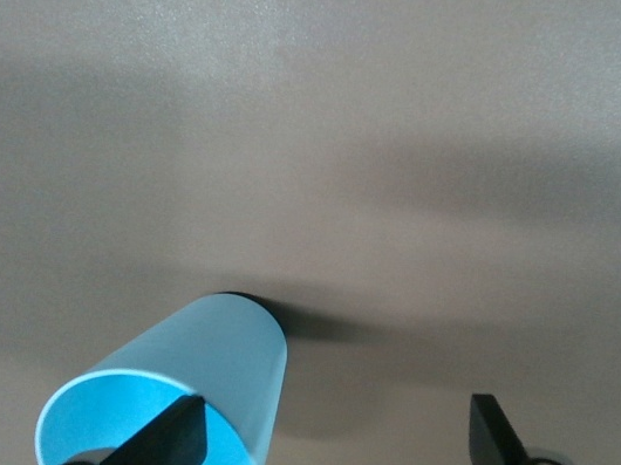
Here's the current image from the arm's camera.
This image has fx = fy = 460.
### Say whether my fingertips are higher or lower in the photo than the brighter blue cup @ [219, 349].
Lower.

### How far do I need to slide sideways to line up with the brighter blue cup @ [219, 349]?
Left by 4.3 centimetres.

